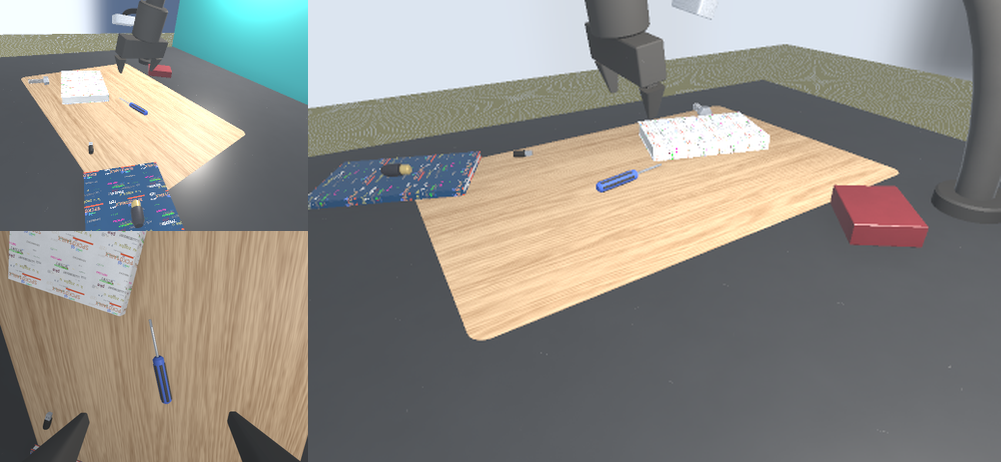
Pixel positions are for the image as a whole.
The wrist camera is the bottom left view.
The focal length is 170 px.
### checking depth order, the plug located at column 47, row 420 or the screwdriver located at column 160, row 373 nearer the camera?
the screwdriver

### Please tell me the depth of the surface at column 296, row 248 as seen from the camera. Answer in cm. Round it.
~19 cm

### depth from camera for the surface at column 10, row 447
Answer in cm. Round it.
~33 cm

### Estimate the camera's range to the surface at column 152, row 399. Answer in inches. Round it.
~10 in

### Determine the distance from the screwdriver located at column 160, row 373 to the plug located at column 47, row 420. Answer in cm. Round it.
~21 cm

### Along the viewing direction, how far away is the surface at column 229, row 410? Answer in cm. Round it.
~25 cm

